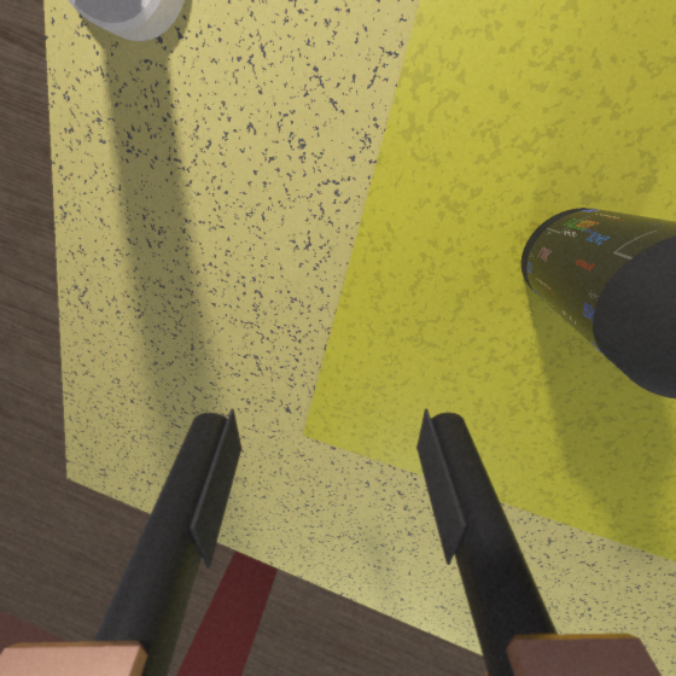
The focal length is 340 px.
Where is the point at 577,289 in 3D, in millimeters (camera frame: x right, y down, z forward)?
(116, -24, 166)

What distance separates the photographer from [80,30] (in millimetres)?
245

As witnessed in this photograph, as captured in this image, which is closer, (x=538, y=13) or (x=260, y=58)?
(x=538, y=13)

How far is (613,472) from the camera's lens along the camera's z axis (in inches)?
12.16

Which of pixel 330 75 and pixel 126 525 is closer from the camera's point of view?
pixel 330 75

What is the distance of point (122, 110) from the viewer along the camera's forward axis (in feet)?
0.860

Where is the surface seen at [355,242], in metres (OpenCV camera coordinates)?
(0.014, -0.075, 0.268)

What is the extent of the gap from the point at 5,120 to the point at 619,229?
1829mm

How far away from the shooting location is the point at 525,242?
24.5 centimetres

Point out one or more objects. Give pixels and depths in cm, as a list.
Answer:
- bottle (612, 287): 14.1 cm

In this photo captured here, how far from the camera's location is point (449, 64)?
21.2 centimetres

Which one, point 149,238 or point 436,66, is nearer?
point 436,66

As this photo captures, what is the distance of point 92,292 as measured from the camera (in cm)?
33.9

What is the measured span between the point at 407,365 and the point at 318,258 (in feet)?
0.395

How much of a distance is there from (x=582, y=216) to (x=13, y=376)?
2413mm

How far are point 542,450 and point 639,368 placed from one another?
21.5 cm

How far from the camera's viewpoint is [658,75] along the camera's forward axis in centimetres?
19.7

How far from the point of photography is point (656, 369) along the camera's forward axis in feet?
0.412
